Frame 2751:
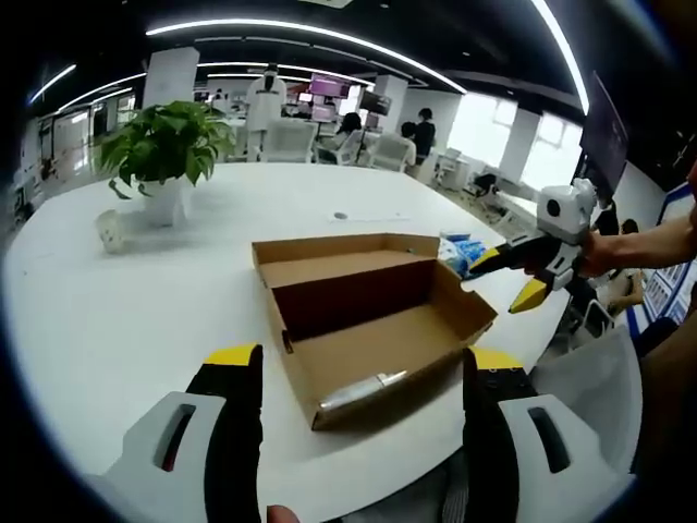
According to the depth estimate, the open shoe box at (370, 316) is 0.4 m from the camera.
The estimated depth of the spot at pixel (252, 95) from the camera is 2.0 m.
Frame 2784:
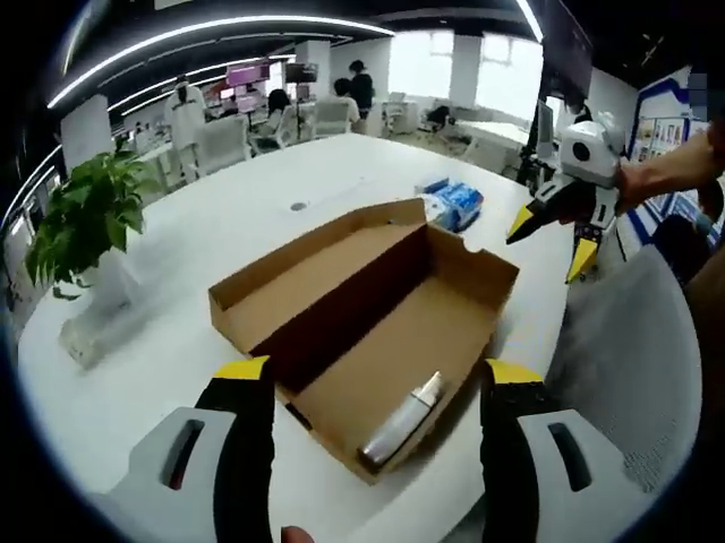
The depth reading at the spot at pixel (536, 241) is 0.5 m.
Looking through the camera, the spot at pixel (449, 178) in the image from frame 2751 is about 4.6 m away.
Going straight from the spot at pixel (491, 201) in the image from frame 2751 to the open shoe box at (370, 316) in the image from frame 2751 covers 4.9 m.
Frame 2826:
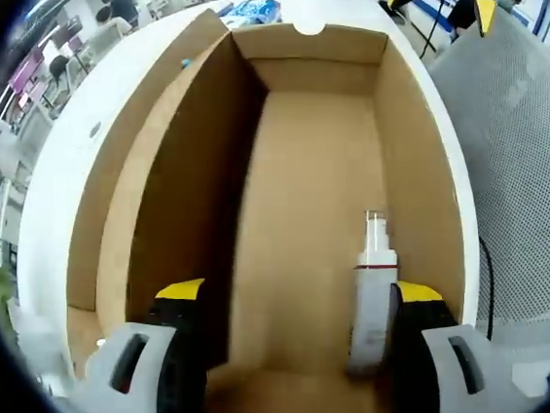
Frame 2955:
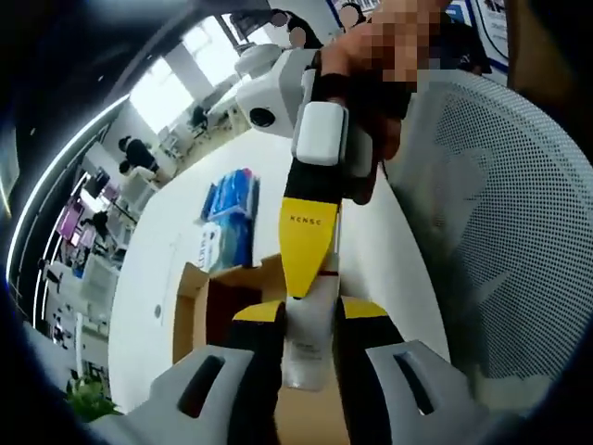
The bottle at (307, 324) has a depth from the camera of 0.1 m.
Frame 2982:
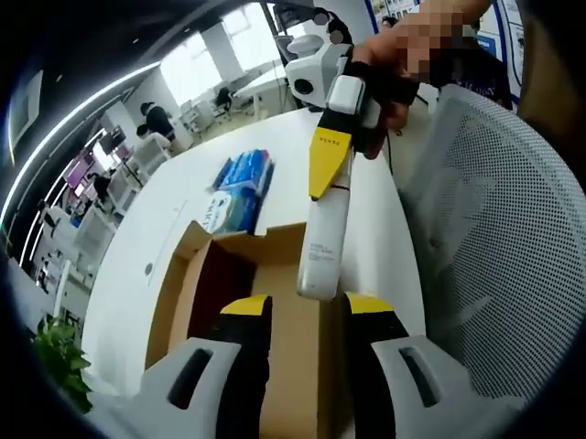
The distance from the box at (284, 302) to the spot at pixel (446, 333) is 0.2 m.
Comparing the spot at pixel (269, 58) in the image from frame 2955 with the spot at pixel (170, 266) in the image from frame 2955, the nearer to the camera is the spot at pixel (269, 58) in the image from frame 2955.
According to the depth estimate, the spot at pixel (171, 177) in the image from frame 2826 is 0.1 m from the camera.
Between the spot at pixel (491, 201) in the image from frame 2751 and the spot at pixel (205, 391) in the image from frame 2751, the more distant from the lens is the spot at pixel (491, 201) in the image from frame 2751.
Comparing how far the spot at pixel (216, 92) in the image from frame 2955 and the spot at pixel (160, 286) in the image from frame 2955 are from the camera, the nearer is the spot at pixel (160, 286) in the image from frame 2955.
